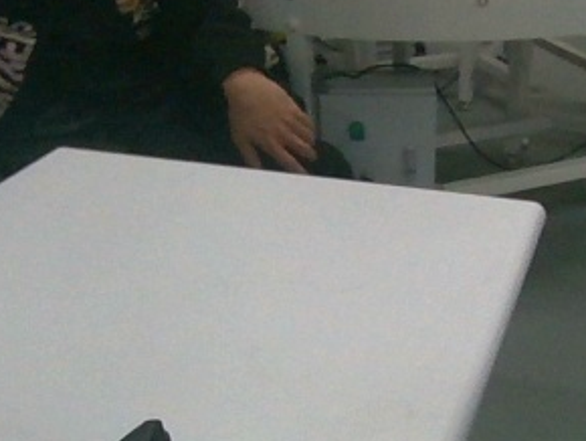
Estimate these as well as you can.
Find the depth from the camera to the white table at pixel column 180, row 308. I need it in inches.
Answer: 23.5 inches
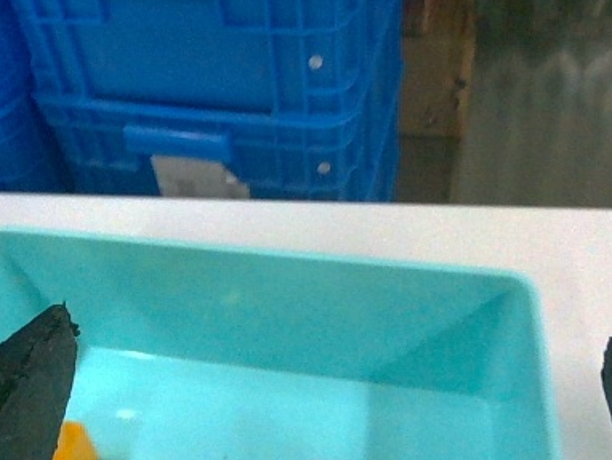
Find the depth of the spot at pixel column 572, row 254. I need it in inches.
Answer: 18.9 inches
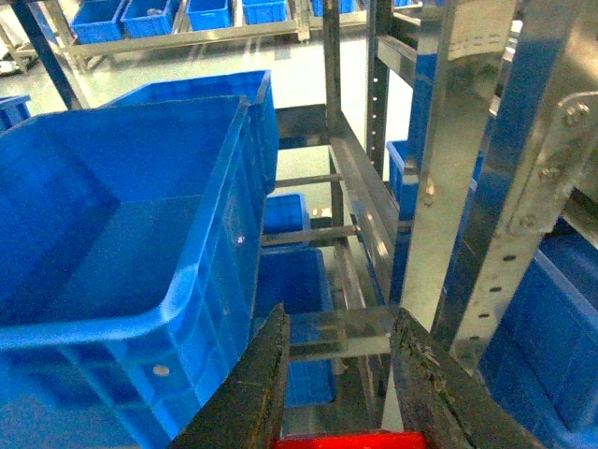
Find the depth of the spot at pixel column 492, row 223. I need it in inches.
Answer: 13.0 inches
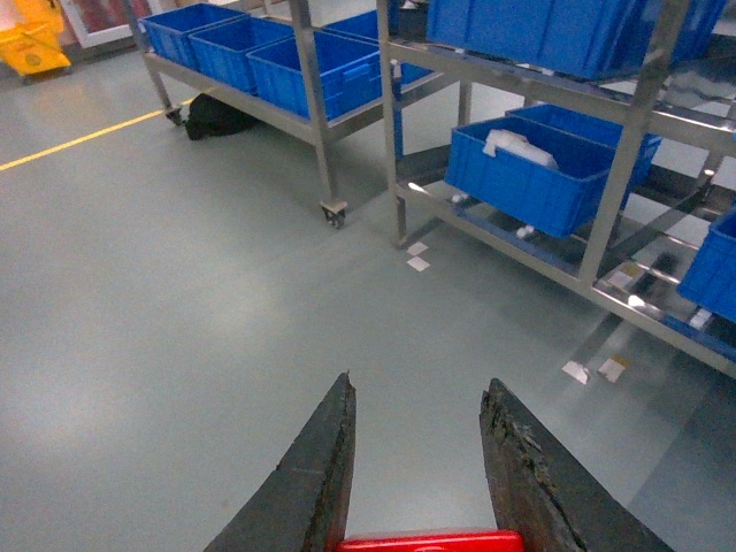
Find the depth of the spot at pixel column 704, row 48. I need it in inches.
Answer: 49.1 inches
